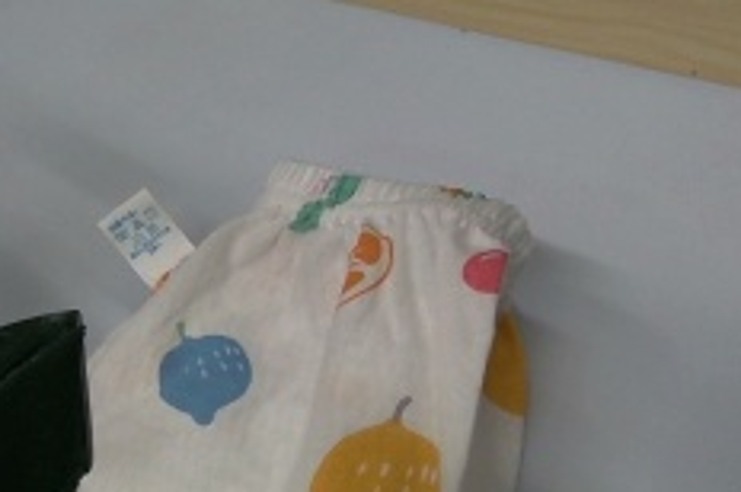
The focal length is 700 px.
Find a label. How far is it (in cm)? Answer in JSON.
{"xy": [148, 238], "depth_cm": 24.6}
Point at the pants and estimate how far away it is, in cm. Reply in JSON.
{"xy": [320, 426], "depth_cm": 17.3}
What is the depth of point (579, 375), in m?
0.19
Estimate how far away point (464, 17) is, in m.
0.36
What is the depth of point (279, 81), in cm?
33.0
